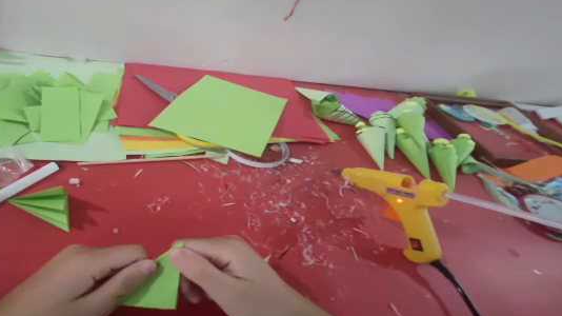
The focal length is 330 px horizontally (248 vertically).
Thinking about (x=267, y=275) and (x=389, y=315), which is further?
(x=389, y=315)

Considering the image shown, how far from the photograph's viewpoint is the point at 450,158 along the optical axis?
555 millimetres

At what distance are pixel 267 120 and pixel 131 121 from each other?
0.183 m

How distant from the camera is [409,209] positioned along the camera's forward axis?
0.376 meters

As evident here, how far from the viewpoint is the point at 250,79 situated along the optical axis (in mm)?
580

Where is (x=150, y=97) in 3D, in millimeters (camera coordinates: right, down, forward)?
(-184, -116, 442)

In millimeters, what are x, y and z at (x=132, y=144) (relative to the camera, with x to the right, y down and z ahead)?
(-172, -20, 363)

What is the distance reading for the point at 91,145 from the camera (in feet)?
1.114

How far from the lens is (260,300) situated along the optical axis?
0.729 feet

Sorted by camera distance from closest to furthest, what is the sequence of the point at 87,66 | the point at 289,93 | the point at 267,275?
1. the point at 267,275
2. the point at 87,66
3. the point at 289,93

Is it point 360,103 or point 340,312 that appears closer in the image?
point 340,312

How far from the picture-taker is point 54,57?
445 millimetres

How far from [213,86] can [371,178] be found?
0.283 metres

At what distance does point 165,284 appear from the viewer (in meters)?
0.214

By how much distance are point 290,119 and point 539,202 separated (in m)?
0.351

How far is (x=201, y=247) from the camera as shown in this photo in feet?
0.739

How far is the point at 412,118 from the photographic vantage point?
1.856 ft

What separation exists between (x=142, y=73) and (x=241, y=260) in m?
0.423

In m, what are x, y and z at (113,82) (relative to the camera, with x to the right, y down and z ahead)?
(-0.250, -0.153, 0.449)

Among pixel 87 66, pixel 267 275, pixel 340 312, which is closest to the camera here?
pixel 267 275

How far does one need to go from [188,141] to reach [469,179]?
40.8 centimetres

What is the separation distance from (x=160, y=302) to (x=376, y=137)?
0.414 m
